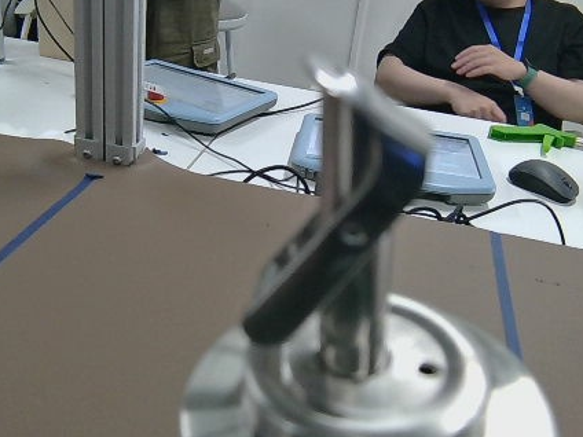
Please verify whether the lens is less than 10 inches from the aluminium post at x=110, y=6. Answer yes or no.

no

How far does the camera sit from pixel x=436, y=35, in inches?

64.4

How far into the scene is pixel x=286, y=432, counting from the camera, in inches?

6.9

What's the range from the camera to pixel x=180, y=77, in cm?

118.6

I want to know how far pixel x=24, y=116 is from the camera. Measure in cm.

101.8

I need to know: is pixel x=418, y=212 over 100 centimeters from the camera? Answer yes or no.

no

